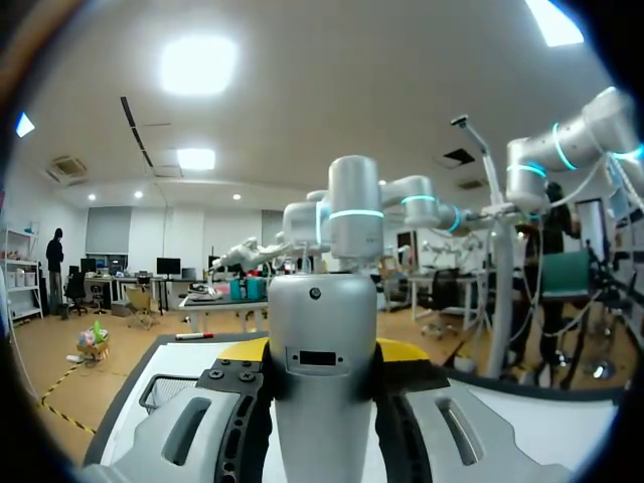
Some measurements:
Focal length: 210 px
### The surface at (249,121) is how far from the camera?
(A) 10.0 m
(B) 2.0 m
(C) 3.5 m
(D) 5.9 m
(B)

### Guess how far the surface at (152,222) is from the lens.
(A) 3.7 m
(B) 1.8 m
(A)

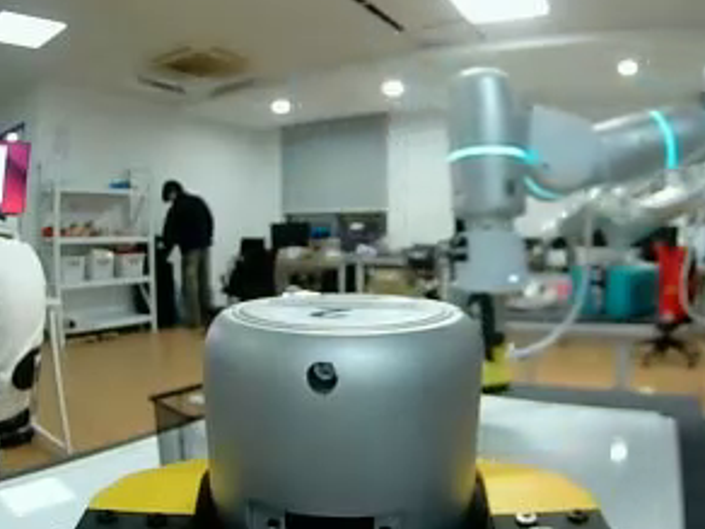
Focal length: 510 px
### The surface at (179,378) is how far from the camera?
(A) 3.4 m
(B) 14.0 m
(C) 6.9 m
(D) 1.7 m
(A)

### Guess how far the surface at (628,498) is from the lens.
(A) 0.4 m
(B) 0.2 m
(A)

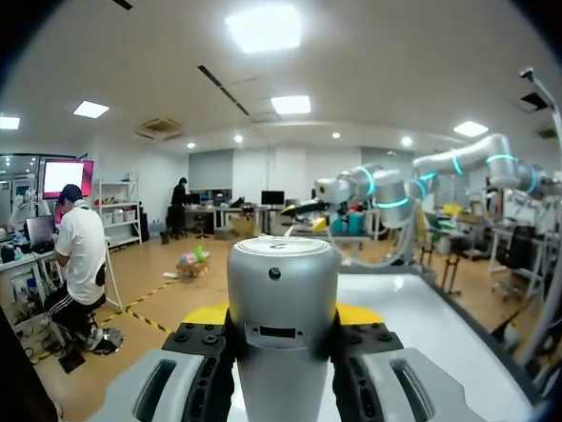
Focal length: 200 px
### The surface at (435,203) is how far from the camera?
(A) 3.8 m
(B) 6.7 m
(A)

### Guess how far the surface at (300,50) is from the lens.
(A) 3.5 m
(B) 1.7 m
(B)

